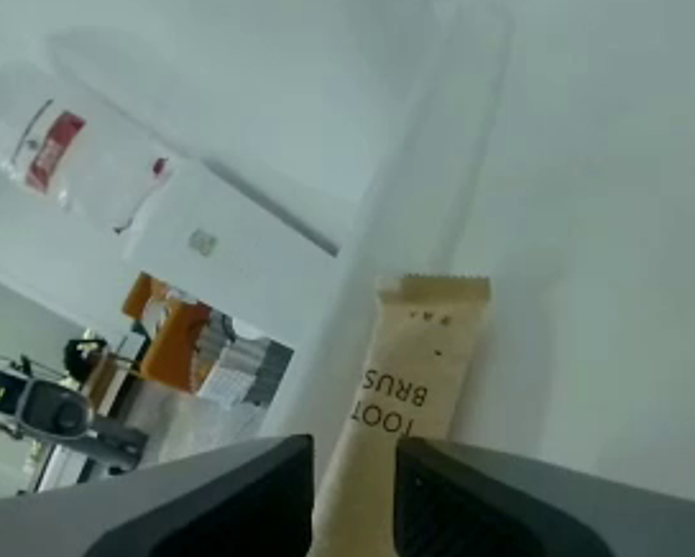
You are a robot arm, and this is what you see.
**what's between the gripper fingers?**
a tan paper packet

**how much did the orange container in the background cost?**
can't tell from the photo

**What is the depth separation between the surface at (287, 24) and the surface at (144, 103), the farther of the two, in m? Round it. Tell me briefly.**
The surface at (144, 103) sits 0.33 metres further back.

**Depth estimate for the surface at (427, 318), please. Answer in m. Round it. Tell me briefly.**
Depth: 0.14 metres.

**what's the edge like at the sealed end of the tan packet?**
serrated, zigzag edge

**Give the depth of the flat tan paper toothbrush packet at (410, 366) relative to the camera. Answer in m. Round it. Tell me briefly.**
0.13 metres from the camera.

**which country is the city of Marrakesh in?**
Marrakesh is in Morocco.

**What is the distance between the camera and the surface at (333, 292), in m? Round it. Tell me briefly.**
I'd estimate 0.19 metres.

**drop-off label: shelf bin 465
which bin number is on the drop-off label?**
bin 465

